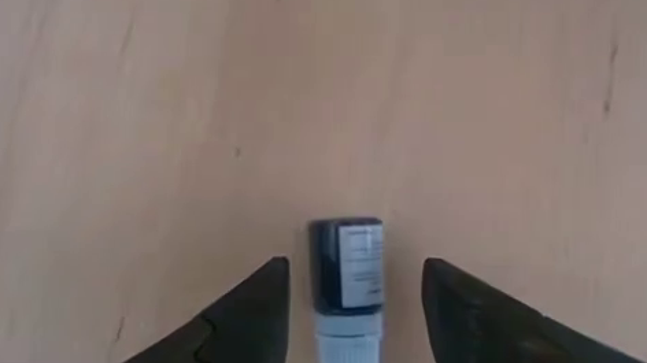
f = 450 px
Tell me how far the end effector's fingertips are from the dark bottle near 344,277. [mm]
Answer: 4 mm
